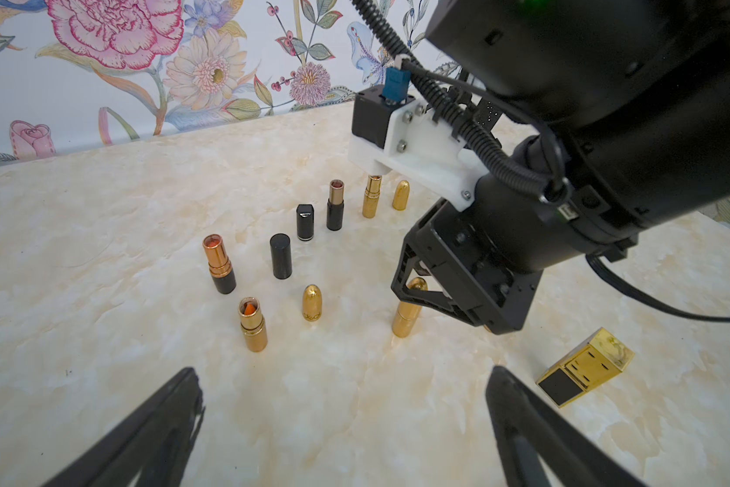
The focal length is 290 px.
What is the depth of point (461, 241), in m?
0.148
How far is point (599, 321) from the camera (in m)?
0.314
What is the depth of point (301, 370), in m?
0.255
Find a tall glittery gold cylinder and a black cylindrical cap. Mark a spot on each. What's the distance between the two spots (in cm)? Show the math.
Tall glittery gold cylinder: pixel (402, 322), depth ~ 26.6 cm
Black cylindrical cap: pixel (280, 242), depth ~ 29.1 cm
Offset across the image ~ 13.3 cm
Depth offset = 29.1 - 26.6 = 2.5 cm
Total distance = sqrt(offset across the image**2 + depth offset**2) = sqrt(13.3**2 + 2.5**2) = 13.5 cm
